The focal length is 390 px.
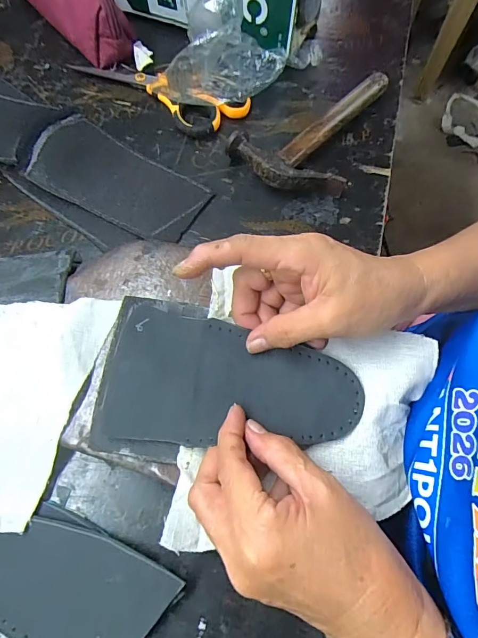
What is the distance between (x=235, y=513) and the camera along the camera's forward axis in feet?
0.65

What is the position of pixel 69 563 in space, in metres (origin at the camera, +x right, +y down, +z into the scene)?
(-0.105, 0.151, 0.241)

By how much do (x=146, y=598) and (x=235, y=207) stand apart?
30.7cm

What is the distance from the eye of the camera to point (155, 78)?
1.405ft

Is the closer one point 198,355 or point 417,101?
point 198,355

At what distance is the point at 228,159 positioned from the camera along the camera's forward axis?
0.39 meters

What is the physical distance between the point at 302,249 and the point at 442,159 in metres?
1.41

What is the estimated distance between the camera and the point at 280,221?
0.36 metres

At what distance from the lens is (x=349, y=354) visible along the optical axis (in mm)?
273

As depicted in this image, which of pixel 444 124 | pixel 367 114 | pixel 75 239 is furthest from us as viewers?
pixel 444 124

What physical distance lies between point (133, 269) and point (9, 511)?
18.7 cm

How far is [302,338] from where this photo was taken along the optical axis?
0.827 feet

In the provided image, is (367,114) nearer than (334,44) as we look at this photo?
Yes

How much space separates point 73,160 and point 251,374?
268 millimetres

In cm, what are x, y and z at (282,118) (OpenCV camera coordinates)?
(4.6, -21.3, 41.5)

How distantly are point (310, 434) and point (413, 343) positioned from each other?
9.9 centimetres

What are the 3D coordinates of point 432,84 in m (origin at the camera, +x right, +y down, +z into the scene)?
(0.708, -0.858, 1.427)

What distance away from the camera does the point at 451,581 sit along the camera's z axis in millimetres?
199

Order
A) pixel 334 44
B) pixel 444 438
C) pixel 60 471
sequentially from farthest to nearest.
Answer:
pixel 334 44
pixel 60 471
pixel 444 438

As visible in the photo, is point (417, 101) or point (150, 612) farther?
point (417, 101)

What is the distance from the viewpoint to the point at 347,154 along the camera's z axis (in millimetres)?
393

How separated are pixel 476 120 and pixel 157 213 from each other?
60.43 inches

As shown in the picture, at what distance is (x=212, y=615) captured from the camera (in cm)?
23.9
